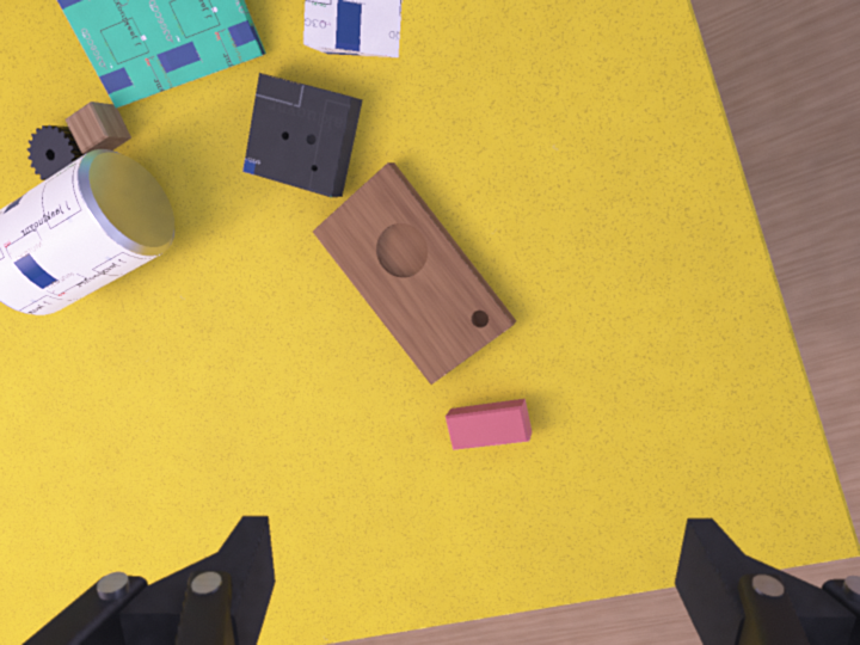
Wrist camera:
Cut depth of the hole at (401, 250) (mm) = 5
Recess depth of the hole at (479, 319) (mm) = 9
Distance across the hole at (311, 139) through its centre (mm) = 6
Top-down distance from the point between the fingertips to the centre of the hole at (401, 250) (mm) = 106
